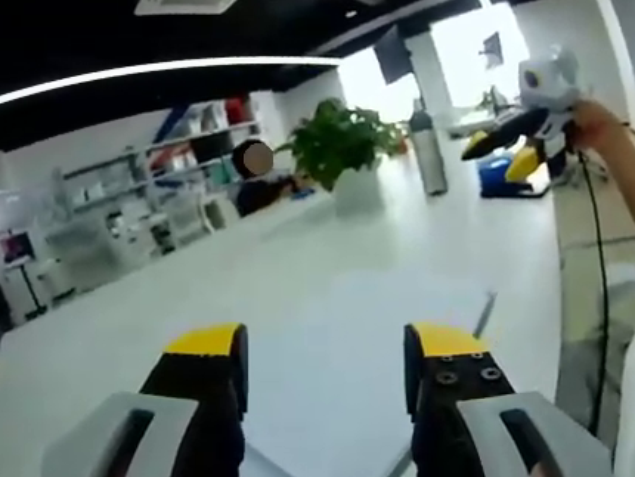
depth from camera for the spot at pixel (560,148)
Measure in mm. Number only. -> 272
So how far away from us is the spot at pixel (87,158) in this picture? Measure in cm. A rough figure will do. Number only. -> 390
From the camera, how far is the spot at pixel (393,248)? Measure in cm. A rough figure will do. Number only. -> 59
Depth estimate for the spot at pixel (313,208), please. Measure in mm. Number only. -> 1179
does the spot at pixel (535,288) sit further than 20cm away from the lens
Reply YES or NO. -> YES
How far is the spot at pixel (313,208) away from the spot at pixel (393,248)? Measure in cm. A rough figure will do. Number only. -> 63
